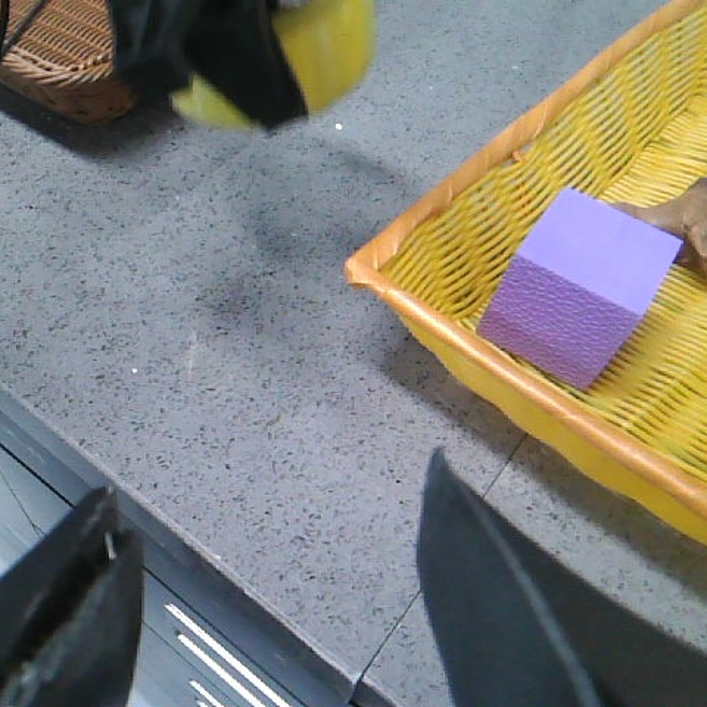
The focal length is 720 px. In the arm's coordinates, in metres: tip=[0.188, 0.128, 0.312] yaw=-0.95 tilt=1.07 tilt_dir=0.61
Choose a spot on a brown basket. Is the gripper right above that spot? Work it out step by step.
Brown basket: at (50, 67)
Spot straight below the gripper: below the image
Error right in the image ≈ -0.126 m
Error up in the image ≈ 0.357 m
Image right, in the arm's axes = (cos(yaw), sin(yaw)) = (cos(-0.95), sin(-0.95)) = (0.582, -0.813)
Image up, in the arm's axes = (-sin(yaw), cos(yaw)) = (0.813, 0.582)
Move = error right × image right + error up × image up = -0.126 × (0.582, -0.813) + 0.357 × (0.813, 0.582) = (0.217, 0.310) m
Target = tip + move = (0.188, 0.128) + (0.217, 0.310) = (0.405, 0.438) m
Length of the move = √(0.217² + 0.310²) = 0.378 m
Lined up (within 0.02 m)? 0.378 ≥ 0.02, so no
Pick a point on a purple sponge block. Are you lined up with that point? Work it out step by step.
Purple sponge block: at (581, 283)
Spot straight below the gripper: below the image
Error right in the image ≈ 0.137 m
Error up in the image ≈ 0.170 m
Image right, in the arm's axes = (cos(yaw), sin(yaw)) = (cos(-0.95), sin(-0.95)) = (0.582, -0.813)
Image up, in the arm's axes = (-sin(yaw), cos(yaw)) = (0.813, 0.582)
Move = error right × image right + error up × image up = 0.137 × (0.582, -0.813) + 0.170 × (0.813, 0.582) = (0.218, -0.012) m
Target = tip + move = (0.188, 0.128) + (0.218, -0.012) = (0.406, 0.116) m
Length of the move = √(0.218² + (-0.012)²) = 0.218 m
Lined up (within 0.02 m)? 0.218 ≥ 0.02, so no
